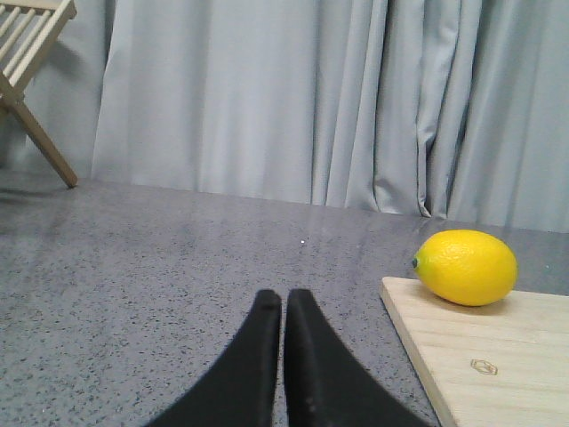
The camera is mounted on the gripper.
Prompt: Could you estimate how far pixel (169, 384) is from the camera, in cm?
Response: 27.3 centimeters

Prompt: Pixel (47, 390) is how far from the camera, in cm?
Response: 25.7 centimeters

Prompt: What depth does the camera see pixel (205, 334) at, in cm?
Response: 33.1 centimeters

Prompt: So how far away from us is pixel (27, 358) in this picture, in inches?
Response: 11.2 inches

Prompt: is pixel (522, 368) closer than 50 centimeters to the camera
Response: yep

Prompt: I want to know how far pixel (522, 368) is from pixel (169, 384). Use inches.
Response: 9.2 inches

